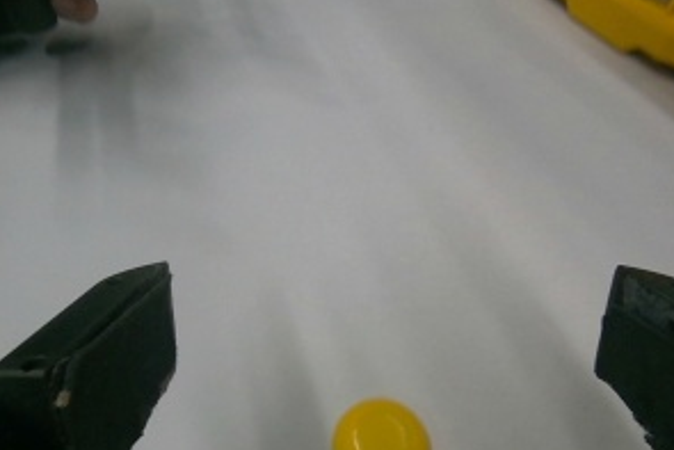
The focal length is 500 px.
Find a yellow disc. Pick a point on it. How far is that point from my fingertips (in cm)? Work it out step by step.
Where the fingertips would meet: pixel (374, 289), depth ≈ 11.2 cm
Yellow disc: pixel (380, 446), depth ≈ 14.7 cm
Forward = object depth - fingertip depth = 14.7 - 11.2 = 3.5 cm
Right of the fingertips ≈ 0.5 cm
Down from the fingertips ≈ 4.9 cm
Total distance = √(forward² + right² + down²) = √(3.5² + 0.5² + 4.9²) = 6.0 cm
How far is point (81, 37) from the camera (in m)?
0.309
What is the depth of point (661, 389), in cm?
7.6
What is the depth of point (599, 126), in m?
0.248
